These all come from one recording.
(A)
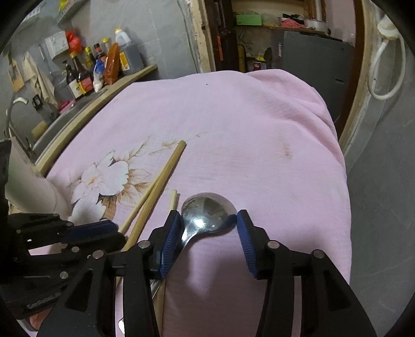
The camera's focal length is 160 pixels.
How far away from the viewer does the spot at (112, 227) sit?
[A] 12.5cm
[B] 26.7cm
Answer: [A] 12.5cm
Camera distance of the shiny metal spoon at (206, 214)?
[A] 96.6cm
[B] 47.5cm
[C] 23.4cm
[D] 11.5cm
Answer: [D] 11.5cm
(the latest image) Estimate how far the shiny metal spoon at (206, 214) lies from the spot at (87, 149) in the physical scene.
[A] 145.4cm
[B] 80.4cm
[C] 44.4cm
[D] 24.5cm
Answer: [D] 24.5cm
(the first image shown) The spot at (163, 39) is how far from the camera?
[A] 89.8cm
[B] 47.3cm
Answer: [B] 47.3cm
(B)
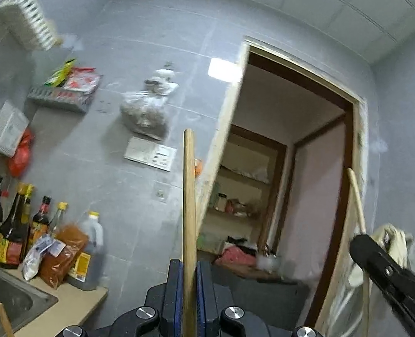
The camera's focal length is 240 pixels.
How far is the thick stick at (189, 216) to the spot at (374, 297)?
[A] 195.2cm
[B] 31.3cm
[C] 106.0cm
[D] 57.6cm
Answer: [C] 106.0cm
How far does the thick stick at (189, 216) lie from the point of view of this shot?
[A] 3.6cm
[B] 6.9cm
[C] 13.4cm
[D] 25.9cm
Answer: [C] 13.4cm
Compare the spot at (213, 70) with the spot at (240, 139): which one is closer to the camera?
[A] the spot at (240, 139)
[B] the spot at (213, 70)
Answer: [B] the spot at (213, 70)
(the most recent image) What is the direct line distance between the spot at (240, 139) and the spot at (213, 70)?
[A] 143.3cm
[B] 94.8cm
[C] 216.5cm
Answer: [A] 143.3cm
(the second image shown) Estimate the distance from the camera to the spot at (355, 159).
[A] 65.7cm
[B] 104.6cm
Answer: [B] 104.6cm
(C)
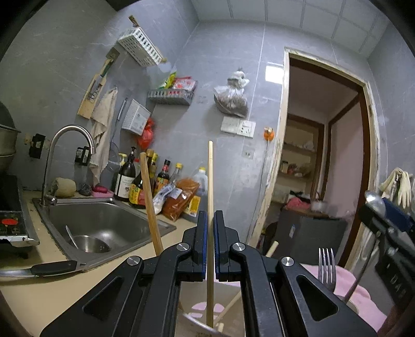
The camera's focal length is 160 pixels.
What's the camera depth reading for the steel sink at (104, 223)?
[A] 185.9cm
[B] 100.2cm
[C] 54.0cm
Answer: [C] 54.0cm
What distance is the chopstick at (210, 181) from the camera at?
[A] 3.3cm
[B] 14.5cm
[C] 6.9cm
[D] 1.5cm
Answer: [B] 14.5cm
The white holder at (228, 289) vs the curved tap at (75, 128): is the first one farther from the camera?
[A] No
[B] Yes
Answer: [A] No
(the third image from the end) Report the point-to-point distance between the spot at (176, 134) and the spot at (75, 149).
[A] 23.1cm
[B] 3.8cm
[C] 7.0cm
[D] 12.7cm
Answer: [A] 23.1cm
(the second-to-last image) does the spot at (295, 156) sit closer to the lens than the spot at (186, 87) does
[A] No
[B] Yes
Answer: [A] No
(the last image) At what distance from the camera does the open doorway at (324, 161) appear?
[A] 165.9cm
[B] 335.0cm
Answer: [A] 165.9cm
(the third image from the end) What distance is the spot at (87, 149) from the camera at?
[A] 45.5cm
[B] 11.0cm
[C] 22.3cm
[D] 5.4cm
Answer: [C] 22.3cm
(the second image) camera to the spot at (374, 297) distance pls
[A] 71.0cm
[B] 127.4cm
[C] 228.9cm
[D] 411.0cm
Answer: [A] 71.0cm
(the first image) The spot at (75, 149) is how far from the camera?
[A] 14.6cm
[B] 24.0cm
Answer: [B] 24.0cm
